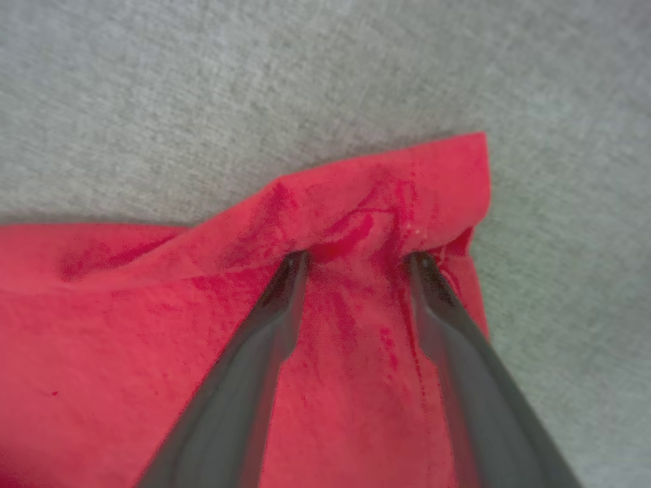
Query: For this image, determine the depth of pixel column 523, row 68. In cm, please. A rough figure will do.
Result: Approx. 7 centimeters
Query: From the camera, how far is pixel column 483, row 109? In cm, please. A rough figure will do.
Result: Approx. 8 centimeters
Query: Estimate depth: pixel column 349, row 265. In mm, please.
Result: Approx. 106 millimeters
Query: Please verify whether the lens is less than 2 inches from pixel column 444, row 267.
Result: No
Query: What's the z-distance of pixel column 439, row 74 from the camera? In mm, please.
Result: Approx. 75 millimeters
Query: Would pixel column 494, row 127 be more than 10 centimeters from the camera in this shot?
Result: No
